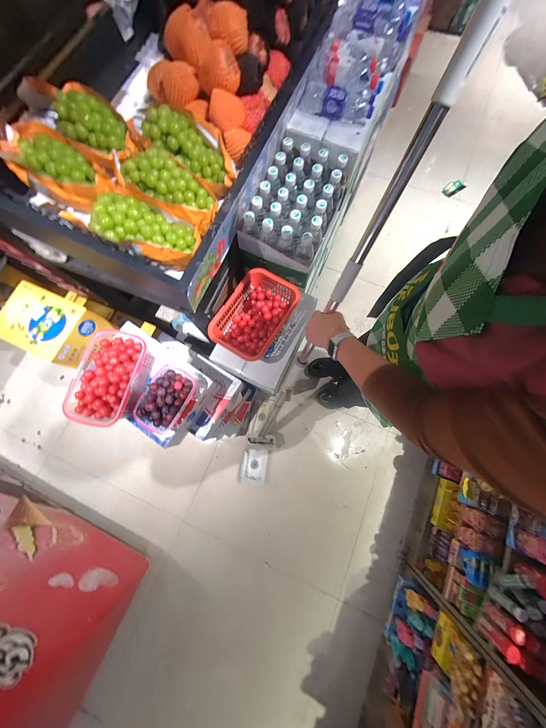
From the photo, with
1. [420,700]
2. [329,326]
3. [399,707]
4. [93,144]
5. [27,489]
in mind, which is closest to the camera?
[329,326]

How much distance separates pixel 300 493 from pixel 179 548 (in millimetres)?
612

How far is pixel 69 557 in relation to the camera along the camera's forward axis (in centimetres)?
85.4

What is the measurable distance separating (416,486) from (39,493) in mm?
1789

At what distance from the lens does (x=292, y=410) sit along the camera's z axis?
1.260 metres

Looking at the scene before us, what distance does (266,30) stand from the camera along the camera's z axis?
2.455ft

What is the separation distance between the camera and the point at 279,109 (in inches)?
26.69

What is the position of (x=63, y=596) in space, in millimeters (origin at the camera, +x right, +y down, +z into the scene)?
(-657, 728, 731)

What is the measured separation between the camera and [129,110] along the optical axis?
67.2 cm

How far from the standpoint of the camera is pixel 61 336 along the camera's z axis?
80.2cm

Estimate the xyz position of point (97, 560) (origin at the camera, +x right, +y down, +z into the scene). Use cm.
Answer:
(-66.5, 74.5, 88.6)

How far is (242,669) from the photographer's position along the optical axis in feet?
3.281

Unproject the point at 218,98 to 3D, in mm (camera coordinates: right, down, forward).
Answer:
(-142, -688, 606)

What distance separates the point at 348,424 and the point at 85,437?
51.71 inches

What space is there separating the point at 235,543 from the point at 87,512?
2.317 ft

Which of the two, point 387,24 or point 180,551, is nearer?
point 387,24

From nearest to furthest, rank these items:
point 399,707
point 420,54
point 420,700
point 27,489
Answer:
point 420,700 < point 399,707 < point 27,489 < point 420,54

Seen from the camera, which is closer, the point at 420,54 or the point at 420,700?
the point at 420,700

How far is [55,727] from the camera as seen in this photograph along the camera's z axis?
0.864 metres

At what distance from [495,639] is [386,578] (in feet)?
1.825

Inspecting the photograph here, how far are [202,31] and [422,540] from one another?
1.826 metres

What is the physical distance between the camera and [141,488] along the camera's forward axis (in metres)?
1.155
